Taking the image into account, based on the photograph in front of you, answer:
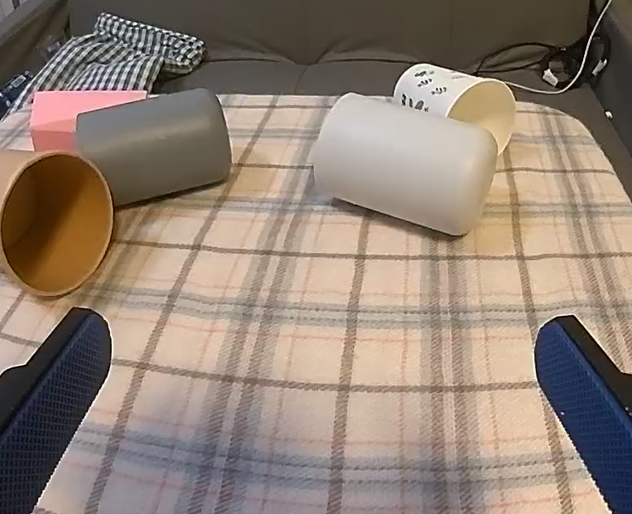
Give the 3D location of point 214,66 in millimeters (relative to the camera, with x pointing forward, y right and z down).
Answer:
(987, -211, -386)

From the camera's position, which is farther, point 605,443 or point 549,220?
point 549,220

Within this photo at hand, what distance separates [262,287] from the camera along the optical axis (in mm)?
299

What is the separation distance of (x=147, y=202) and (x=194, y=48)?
0.738 metres

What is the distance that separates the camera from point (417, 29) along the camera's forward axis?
0.918 metres

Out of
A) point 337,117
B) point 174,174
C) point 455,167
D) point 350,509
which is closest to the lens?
point 350,509

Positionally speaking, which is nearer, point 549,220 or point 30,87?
point 549,220

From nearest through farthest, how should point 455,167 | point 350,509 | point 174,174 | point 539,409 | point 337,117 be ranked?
point 350,509 < point 539,409 < point 455,167 < point 337,117 < point 174,174

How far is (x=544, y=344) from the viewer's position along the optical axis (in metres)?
0.105

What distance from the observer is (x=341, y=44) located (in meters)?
0.961

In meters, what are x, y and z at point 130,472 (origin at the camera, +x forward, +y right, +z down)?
(0.215, -0.086, 0.104)

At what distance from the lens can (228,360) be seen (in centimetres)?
26.2

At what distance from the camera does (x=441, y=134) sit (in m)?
0.289

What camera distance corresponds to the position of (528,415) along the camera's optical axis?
227 millimetres

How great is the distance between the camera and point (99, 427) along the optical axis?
0.759 ft

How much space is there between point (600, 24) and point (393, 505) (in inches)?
38.56

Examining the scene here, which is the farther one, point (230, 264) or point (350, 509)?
point (230, 264)

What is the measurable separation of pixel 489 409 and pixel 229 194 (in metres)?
0.230

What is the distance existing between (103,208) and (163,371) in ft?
0.390

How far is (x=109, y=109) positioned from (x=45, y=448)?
295 millimetres

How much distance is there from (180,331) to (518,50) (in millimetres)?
908

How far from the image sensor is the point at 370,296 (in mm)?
291

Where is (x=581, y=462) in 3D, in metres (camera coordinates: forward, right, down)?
(0.204, 0.122, 0.102)
